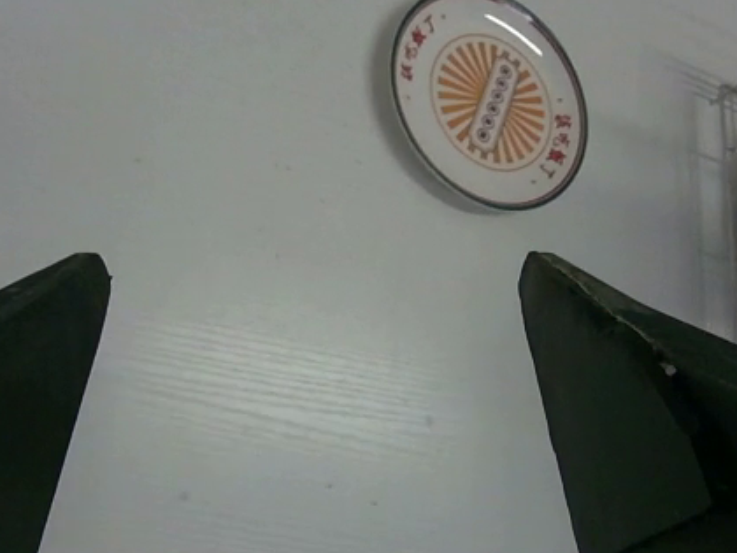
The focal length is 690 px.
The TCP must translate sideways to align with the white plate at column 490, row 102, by 11.9 cm to the right.
